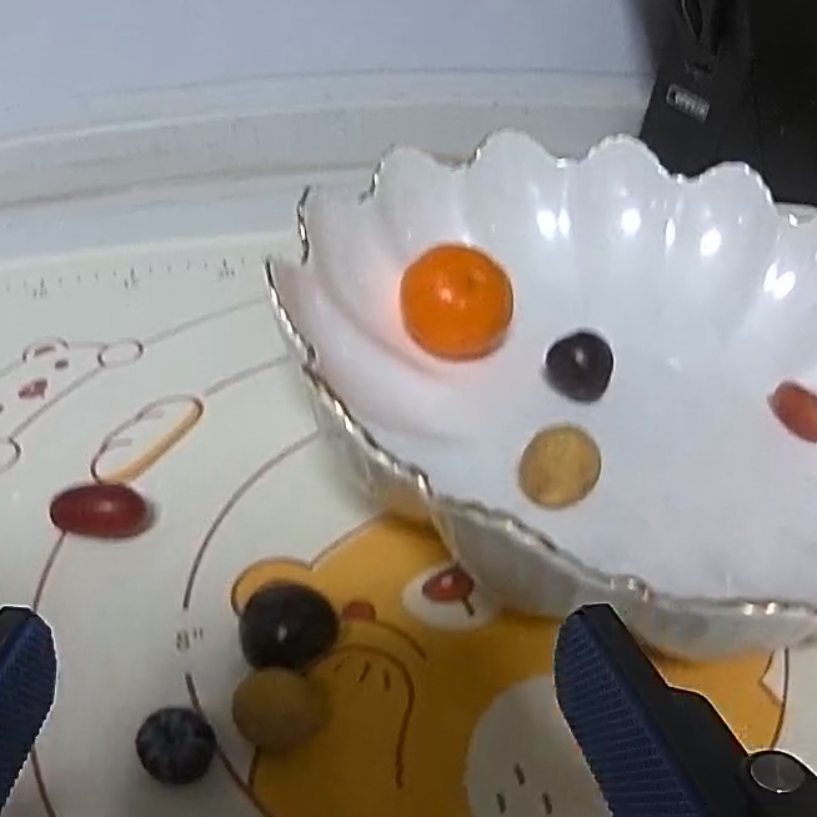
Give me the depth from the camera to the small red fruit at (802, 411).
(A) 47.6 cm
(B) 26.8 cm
B
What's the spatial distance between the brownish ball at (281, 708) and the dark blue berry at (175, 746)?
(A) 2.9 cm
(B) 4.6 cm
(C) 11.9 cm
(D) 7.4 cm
A
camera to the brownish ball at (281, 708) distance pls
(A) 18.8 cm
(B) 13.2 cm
A
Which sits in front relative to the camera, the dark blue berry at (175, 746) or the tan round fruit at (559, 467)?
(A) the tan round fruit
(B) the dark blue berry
B
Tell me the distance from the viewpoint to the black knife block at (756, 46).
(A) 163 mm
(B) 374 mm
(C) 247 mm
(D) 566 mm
B
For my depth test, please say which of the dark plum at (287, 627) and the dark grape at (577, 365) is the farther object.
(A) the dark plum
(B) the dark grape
B
